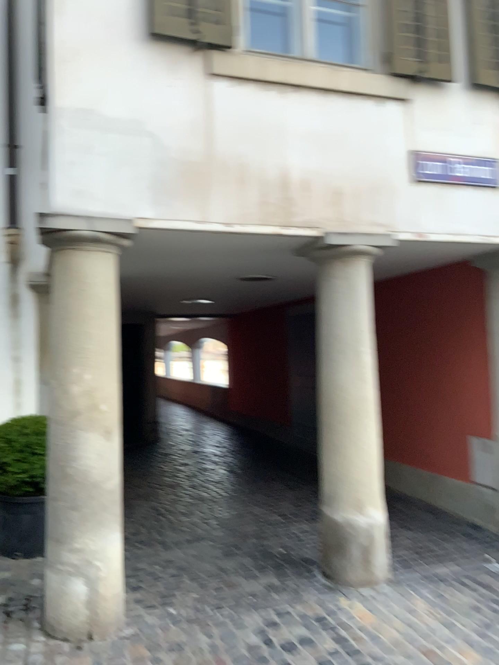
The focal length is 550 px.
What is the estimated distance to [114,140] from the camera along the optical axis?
10.1 ft

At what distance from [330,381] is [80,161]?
6.60 ft

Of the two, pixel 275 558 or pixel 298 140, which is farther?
pixel 275 558

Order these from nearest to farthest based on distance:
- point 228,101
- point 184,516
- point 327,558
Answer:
point 228,101 → point 327,558 → point 184,516

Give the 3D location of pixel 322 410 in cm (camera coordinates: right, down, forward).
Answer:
(48, 56, 363)

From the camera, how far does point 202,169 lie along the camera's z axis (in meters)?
3.24

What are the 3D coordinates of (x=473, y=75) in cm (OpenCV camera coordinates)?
(158, -176, 389)

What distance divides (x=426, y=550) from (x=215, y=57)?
366 centimetres

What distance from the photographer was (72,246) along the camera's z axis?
302 centimetres

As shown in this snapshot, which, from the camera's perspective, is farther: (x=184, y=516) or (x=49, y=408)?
(x=184, y=516)

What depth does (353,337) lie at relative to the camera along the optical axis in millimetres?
3555

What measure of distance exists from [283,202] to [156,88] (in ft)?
3.23

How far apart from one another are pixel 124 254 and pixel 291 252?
1.21 metres

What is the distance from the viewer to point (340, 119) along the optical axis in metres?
3.56

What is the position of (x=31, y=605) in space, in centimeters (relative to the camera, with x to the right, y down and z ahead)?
(-125, 162, 320)

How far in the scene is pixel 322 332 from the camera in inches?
146

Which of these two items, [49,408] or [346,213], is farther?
[346,213]

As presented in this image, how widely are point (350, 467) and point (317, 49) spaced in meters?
2.78

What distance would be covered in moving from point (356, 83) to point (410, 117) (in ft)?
1.47

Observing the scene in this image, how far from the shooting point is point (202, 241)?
359 cm

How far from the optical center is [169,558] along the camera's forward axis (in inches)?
154

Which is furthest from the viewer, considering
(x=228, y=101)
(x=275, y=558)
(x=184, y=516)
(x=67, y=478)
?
(x=184, y=516)

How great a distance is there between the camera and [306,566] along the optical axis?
3771 mm
